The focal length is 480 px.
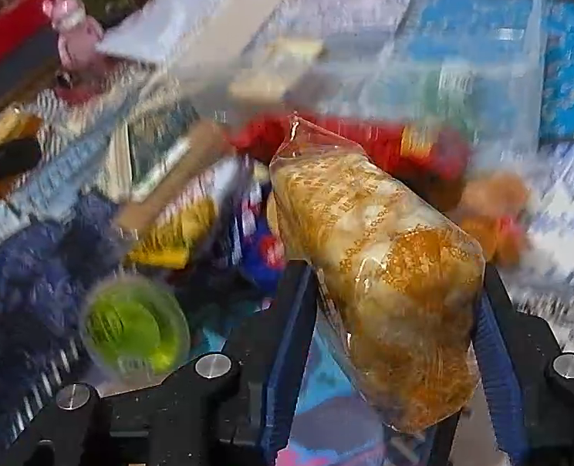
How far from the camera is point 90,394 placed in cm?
7.8

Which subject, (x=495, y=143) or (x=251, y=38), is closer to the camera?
(x=495, y=143)

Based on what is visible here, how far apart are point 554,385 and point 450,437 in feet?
0.39

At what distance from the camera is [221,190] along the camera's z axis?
0.23 metres

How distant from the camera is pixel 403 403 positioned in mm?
118

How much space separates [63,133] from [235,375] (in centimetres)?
83.2

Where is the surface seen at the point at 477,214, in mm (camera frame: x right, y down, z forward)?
(82, -7, 195)

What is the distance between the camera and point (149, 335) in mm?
228

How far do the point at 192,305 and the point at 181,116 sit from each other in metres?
0.22

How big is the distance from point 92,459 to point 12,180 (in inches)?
8.56

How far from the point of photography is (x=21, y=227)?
430mm

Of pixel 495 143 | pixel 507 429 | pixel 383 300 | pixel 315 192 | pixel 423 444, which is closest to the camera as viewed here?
pixel 507 429

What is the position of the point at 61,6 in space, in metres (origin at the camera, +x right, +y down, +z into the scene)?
(-0.585, -0.516, 0.991)

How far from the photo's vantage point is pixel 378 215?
0.12m

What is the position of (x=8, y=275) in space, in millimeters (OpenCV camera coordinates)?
(-247, 45, 368)

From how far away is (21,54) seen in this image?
3.470 ft

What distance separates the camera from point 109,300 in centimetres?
22.5

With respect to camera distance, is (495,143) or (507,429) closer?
(507,429)

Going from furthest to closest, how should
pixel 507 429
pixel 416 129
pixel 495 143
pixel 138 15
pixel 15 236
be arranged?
pixel 138 15 > pixel 15 236 > pixel 495 143 > pixel 416 129 > pixel 507 429

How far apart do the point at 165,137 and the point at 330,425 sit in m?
0.31

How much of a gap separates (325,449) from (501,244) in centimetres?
11.7

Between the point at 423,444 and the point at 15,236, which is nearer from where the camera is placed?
the point at 423,444

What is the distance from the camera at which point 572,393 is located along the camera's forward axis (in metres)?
0.07
